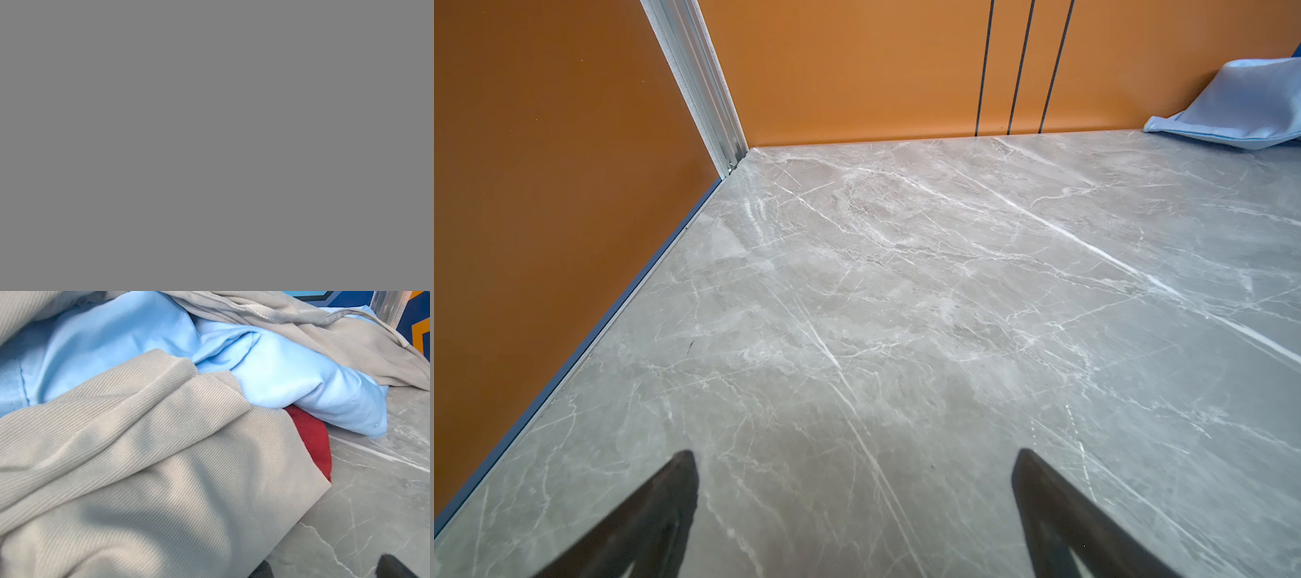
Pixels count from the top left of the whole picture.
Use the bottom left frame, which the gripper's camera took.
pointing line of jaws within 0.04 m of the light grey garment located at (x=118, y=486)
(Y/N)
N
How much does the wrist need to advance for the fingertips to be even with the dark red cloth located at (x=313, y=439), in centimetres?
10.4 cm
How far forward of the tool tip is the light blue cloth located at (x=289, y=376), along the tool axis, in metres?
0.093 m
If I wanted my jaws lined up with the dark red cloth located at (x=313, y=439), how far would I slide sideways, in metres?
0.048 m to the right
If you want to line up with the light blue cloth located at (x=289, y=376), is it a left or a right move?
Right
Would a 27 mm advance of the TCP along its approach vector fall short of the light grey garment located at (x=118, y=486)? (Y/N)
N
